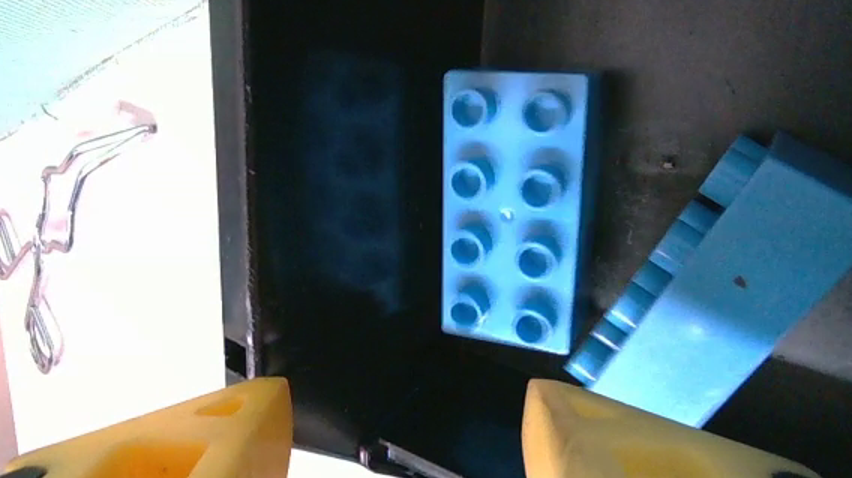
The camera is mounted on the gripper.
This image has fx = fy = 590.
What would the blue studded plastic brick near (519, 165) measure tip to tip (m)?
About 0.060m
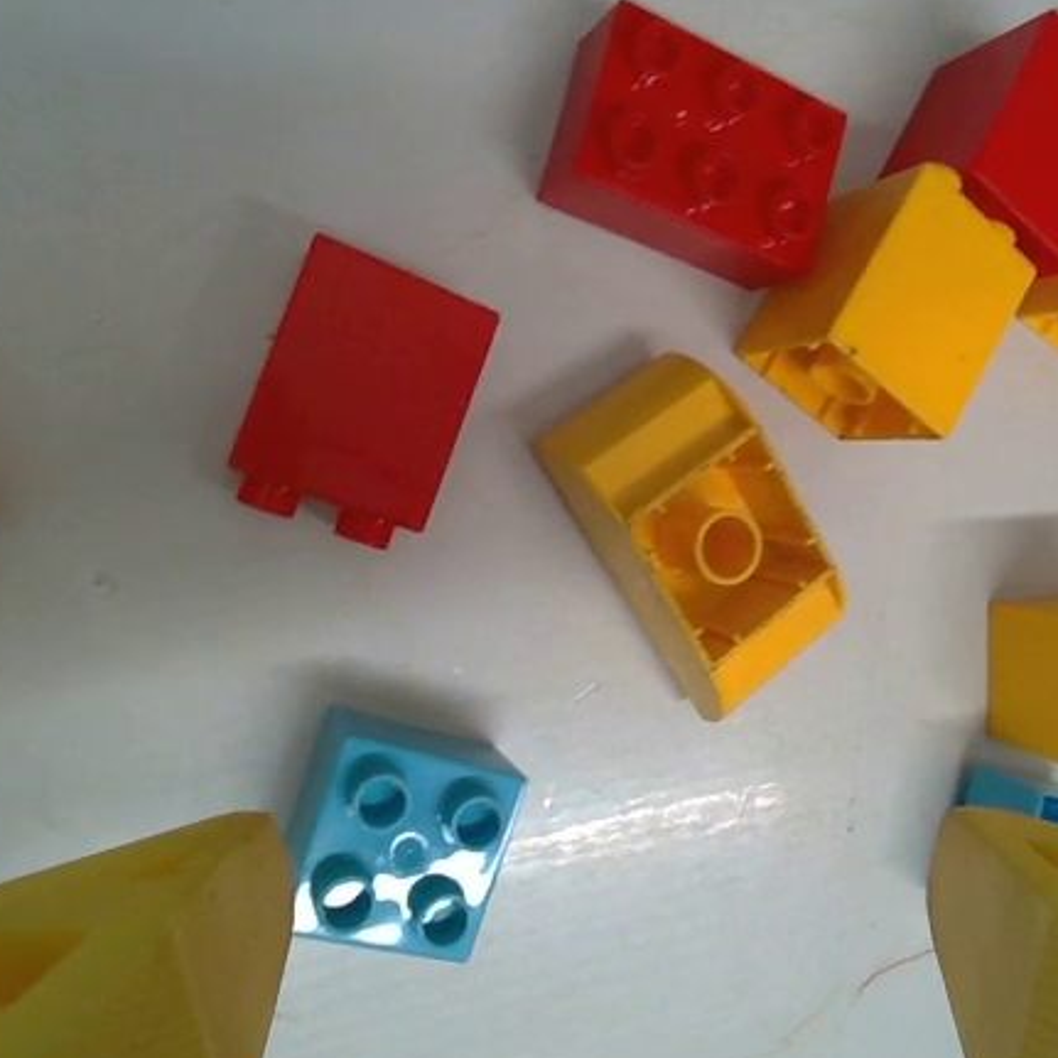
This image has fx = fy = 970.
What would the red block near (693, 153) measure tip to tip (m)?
About 0.050m
